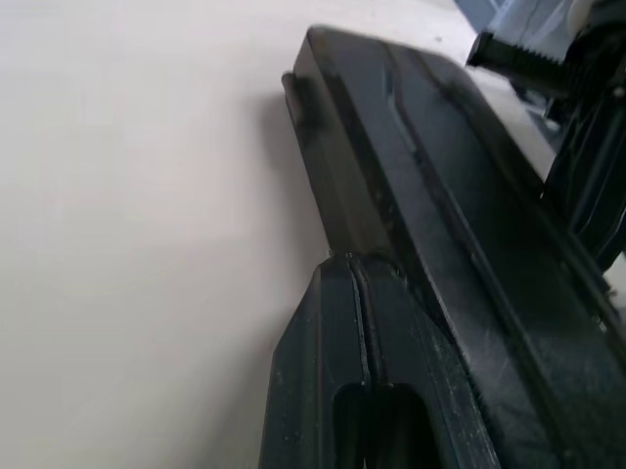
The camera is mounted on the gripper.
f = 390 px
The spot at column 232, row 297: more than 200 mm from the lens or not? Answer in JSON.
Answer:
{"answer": false}
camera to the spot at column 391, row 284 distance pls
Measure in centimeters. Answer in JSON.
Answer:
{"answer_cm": 7.7}
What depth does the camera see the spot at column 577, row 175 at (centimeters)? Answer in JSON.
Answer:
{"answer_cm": 13.1}
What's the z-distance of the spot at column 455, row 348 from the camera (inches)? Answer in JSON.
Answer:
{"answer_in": 3.0}
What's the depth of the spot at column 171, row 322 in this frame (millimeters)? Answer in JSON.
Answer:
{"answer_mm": 92}
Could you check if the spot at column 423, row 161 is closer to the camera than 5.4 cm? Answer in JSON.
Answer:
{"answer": false}
